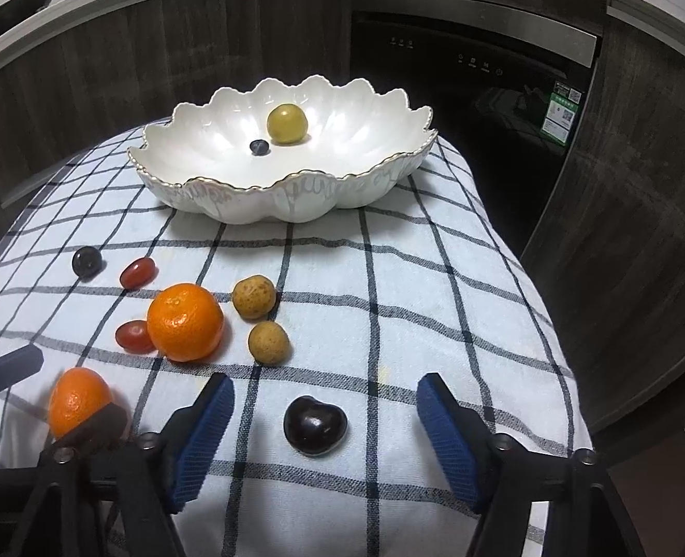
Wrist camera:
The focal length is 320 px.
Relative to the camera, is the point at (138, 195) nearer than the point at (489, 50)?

yes

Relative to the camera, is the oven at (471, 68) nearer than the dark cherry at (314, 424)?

no

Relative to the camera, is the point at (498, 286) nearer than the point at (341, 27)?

yes

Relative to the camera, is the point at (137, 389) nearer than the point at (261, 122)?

yes

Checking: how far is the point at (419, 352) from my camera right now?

Seen from the camera, the point at (419, 352) lies at a depth of 0.175 m.

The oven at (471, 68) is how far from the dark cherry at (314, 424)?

A straight line from the dark cherry at (314, 424) to the oven at (471, 68) would be 0.561 m long.

